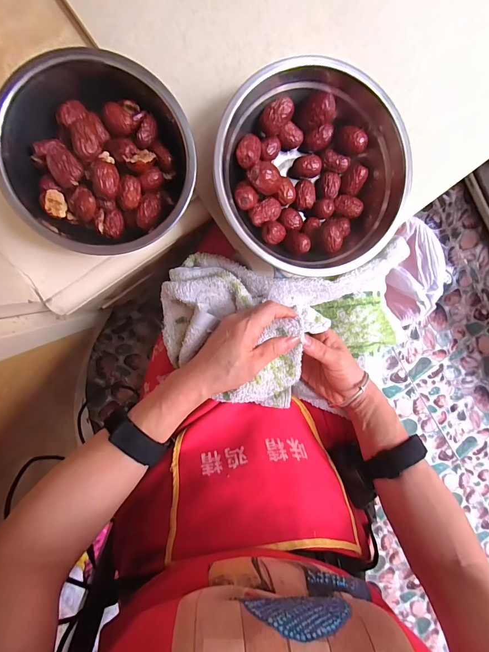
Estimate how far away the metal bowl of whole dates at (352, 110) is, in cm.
32.6
